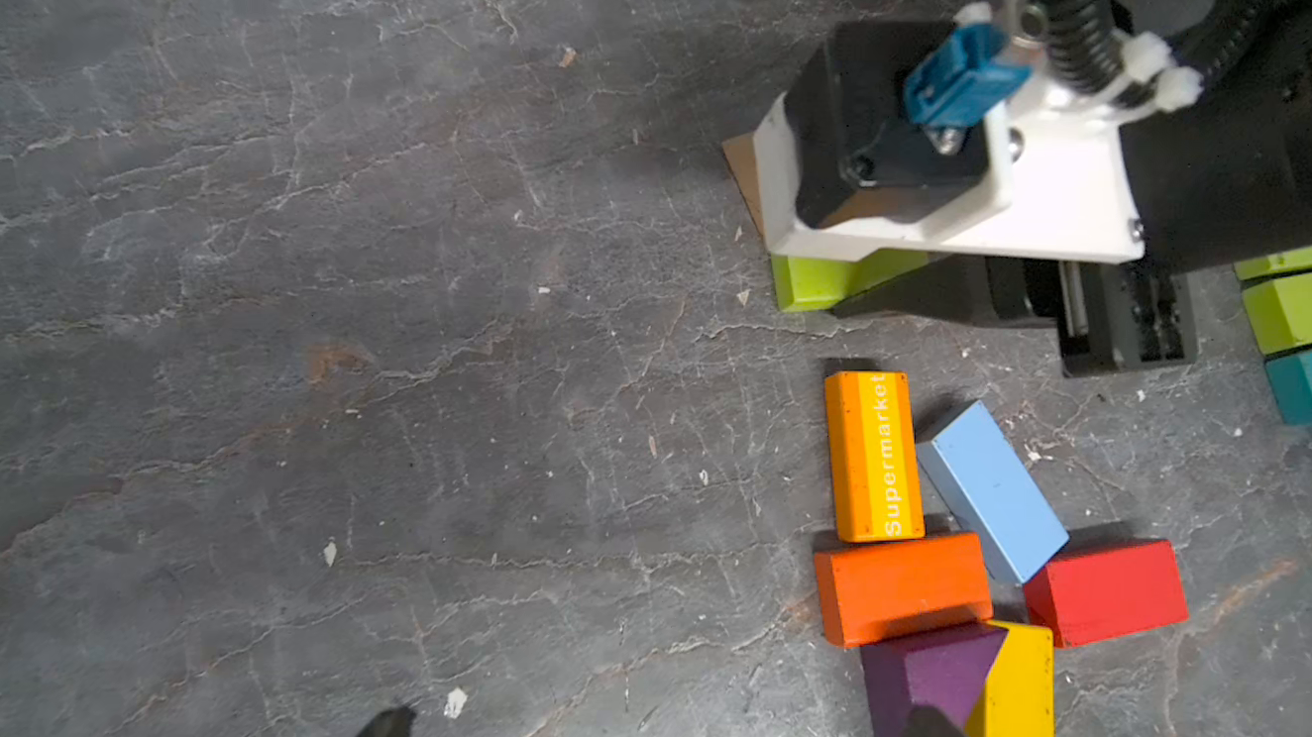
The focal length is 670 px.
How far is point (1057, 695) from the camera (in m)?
0.258
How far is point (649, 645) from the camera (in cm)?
22.8
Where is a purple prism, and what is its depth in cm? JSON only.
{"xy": [931, 667], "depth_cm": 21.8}
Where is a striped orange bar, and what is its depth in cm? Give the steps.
Location: (872, 440)
Edges: (831, 459), (915, 451)
Size in pixels = sqrt((915 - 831)**2 + (459 - 451)**2) = 84 px
Physical size ~ 3.1 cm
Depth = focal length * physical size / size in pixels = 670 * 3.1 / 84 = 24.7 cm
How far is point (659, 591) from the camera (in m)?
0.231
